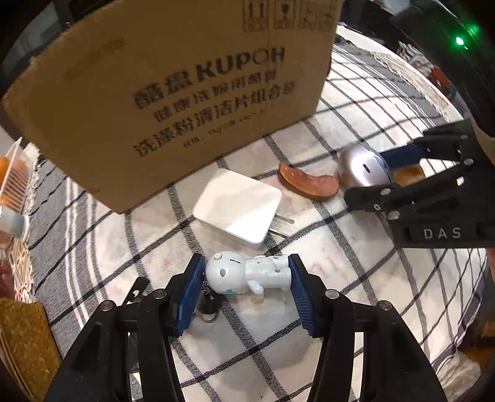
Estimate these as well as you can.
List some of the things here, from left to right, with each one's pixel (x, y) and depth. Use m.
1. black keychain: [209, 302]; 0.118 m
2. white power adapter: [245, 208]; 0.131 m
3. brown curved object: [321, 188]; 0.149 m

